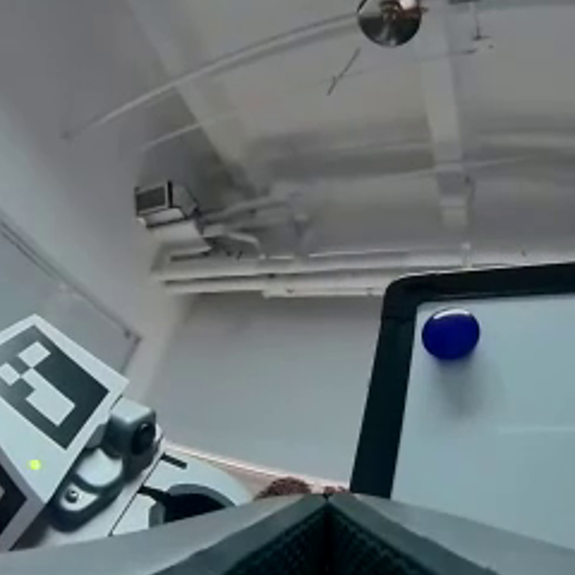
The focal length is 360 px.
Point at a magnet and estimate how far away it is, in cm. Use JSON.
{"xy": [449, 339], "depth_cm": 17.8}
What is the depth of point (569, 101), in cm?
155.0
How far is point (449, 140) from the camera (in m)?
1.848
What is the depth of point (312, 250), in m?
2.097
